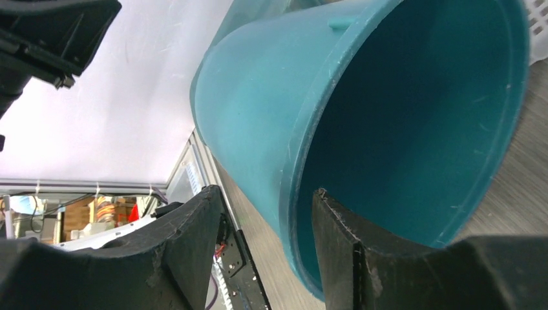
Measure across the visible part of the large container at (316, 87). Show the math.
True span ≈ 24.4 cm
Opposite edges: (236, 182), (527, 56)
Span in the image = √((527 − 236)² + (182 − 56)²) = 317 px
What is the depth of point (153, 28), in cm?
54.1
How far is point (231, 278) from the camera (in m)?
0.577
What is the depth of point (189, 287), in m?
0.089
